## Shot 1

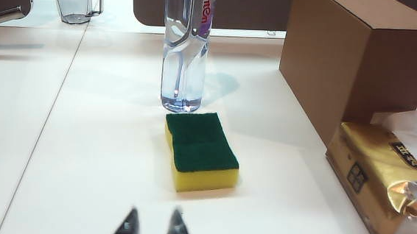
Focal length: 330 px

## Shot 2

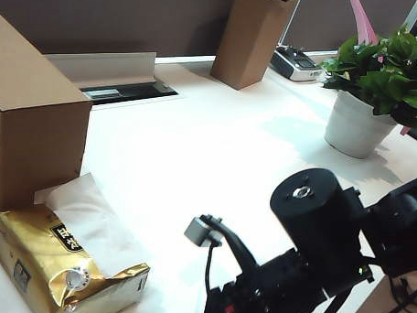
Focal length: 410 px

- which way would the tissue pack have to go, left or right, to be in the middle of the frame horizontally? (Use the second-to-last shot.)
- left
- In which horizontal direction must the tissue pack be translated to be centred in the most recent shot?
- right
